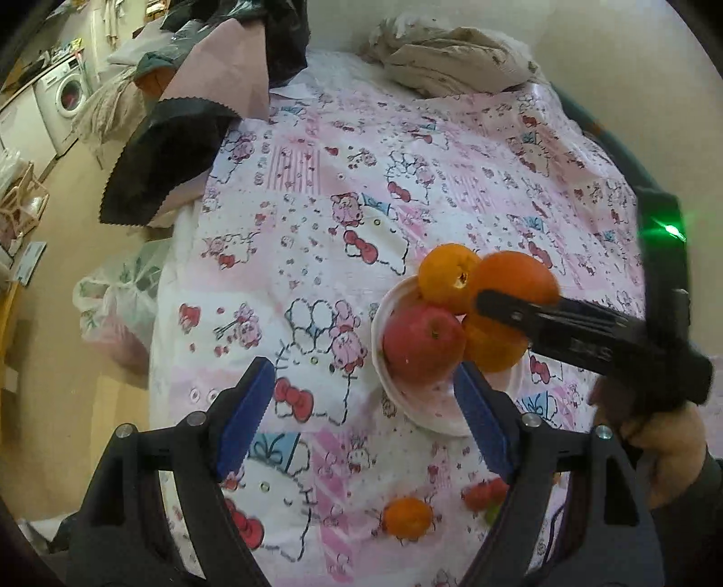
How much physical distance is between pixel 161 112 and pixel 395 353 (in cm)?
39.1

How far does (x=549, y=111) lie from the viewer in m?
0.572

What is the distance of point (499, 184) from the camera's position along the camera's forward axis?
1.670 feet

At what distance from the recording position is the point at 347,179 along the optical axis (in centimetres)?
42.0

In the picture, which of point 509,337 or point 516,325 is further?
point 509,337

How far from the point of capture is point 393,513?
0.188m

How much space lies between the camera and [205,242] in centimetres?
31.7

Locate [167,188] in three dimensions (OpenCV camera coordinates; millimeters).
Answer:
(-292, -150, 321)

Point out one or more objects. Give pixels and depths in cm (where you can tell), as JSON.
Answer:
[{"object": "red apple", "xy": [423, 343], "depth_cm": 24.5}, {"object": "washing machine", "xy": [63, 95]}, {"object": "small red fruit", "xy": [486, 492], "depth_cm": 21.0}, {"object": "plastic bag", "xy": [118, 307]}, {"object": "white bowl", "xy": [434, 413], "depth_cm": 26.6}]

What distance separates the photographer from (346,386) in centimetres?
26.5

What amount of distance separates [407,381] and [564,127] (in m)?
0.936

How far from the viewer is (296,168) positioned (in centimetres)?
40.5

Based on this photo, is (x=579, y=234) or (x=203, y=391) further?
(x=579, y=234)

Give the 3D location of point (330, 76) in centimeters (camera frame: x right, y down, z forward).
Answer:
(-11.0, -73.2, 74.7)

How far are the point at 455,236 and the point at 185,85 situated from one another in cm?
45.4

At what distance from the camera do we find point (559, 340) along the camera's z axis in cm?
10.8

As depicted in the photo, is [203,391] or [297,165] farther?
[297,165]

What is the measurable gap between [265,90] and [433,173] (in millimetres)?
372
